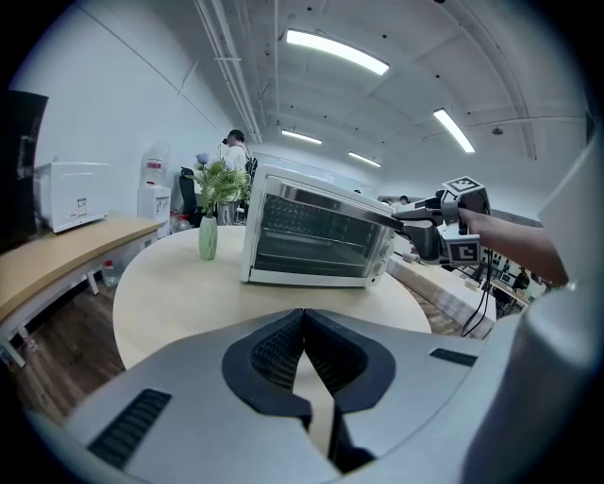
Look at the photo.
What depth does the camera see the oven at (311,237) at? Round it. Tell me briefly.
The camera is separated from the oven at (311,237) by 0.3 meters.
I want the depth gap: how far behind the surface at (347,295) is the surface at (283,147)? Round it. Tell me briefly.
The extra depth of the surface at (283,147) over the surface at (347,295) is 4.5 meters.
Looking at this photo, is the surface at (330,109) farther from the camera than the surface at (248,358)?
Yes.
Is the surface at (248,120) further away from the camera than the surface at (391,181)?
No.
